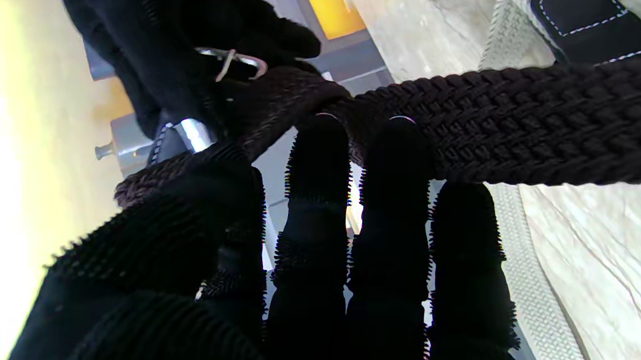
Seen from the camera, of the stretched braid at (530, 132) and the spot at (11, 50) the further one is the spot at (11, 50).
